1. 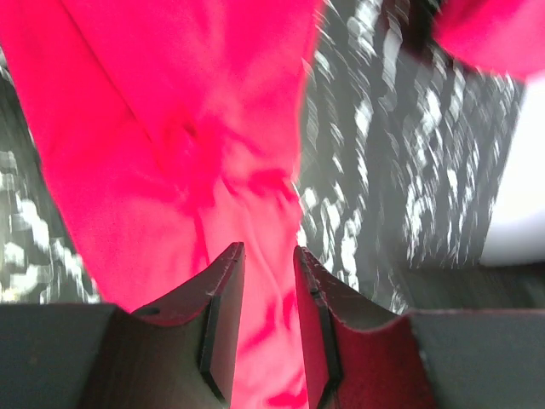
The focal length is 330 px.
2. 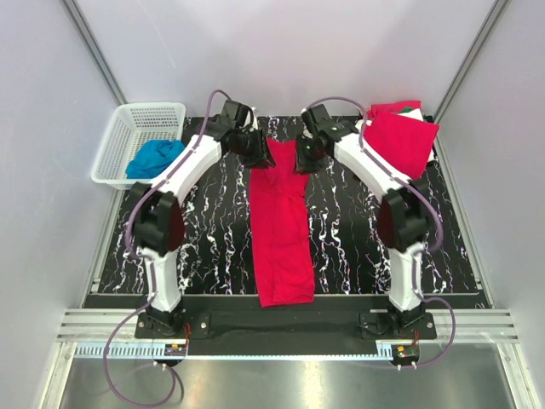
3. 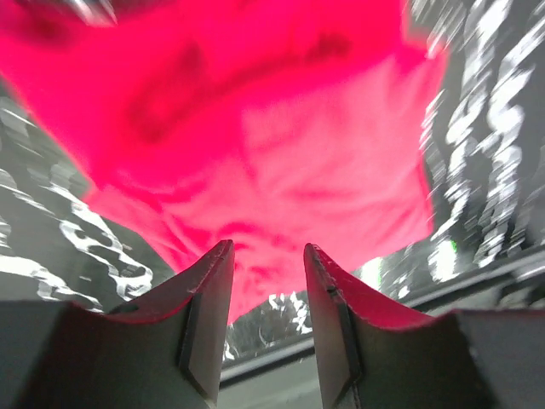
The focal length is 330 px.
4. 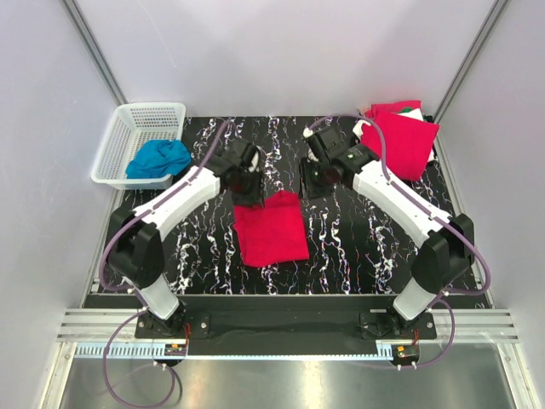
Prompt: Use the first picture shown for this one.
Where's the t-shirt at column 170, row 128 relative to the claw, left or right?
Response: left

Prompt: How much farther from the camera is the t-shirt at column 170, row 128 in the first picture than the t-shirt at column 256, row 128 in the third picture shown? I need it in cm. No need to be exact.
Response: 4 centimeters

